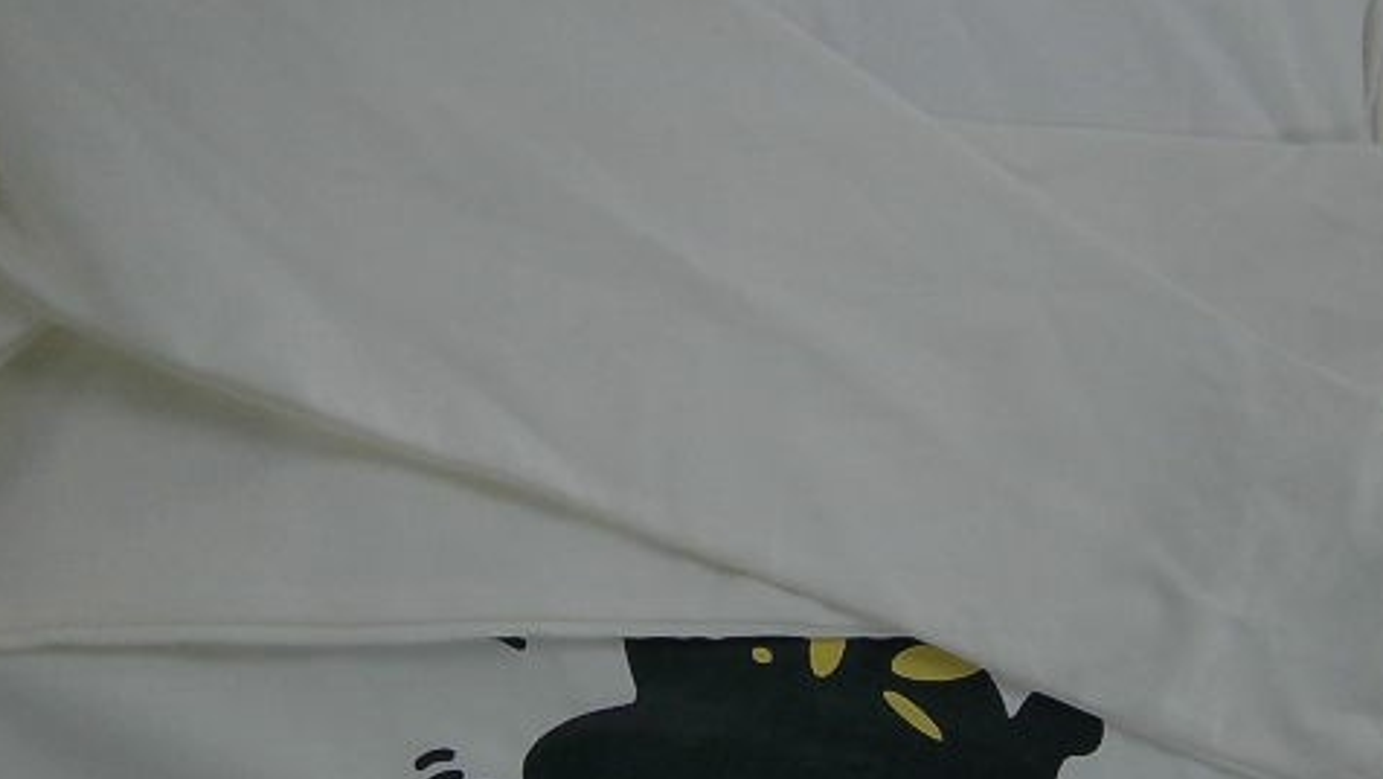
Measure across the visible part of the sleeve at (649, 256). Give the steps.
True size: about 13.9 cm
Endpoints: (556, 503), (745, 2)
Apparent size = sqrt((745 - 556)^2 + (503 - 2)^2) = 535 px
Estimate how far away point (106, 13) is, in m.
0.281
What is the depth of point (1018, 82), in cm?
38.9
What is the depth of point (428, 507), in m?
0.306
